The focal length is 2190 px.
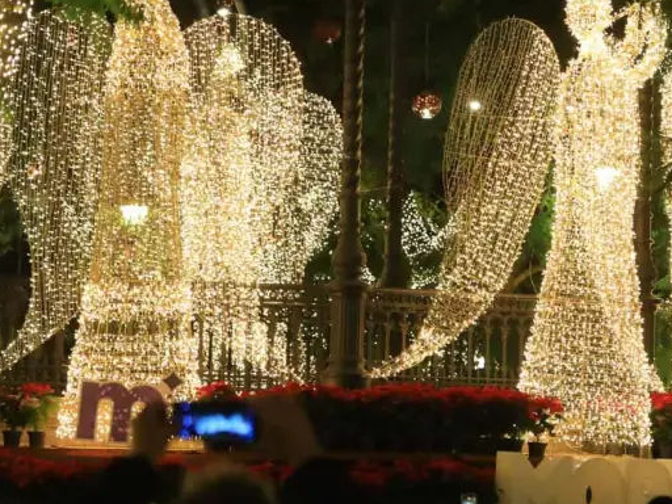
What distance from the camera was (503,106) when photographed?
68.3ft

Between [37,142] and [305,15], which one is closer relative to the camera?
[37,142]

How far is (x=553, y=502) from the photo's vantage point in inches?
682

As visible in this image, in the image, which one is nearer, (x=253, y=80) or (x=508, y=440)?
(x=508, y=440)

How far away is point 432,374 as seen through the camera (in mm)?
23332

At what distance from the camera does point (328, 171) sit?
1206 inches

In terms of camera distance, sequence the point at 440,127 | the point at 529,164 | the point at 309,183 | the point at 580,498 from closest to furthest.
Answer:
the point at 580,498 < the point at 529,164 < the point at 309,183 < the point at 440,127

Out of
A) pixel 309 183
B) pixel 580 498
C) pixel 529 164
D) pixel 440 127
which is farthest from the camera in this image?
pixel 440 127

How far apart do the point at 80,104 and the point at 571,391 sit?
5994mm

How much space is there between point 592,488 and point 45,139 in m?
7.87

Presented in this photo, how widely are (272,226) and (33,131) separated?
15.9ft

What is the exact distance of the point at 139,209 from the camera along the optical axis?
21.4 metres

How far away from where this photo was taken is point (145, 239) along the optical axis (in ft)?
71.1

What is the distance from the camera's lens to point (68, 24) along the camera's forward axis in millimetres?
22136

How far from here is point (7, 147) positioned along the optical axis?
22553 mm

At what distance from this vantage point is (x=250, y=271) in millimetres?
23596

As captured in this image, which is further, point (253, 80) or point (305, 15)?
point (305, 15)

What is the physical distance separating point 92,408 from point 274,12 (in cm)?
1589

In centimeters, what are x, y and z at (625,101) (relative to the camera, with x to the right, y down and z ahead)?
(271, -141, 2040)

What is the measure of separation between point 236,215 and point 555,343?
3.72 metres

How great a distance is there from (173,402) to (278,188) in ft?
17.5

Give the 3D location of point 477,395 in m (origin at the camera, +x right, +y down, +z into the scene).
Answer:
(1.22, 1.25, 18.96)

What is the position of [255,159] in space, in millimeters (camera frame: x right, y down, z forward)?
(-920, -1056, 25039)
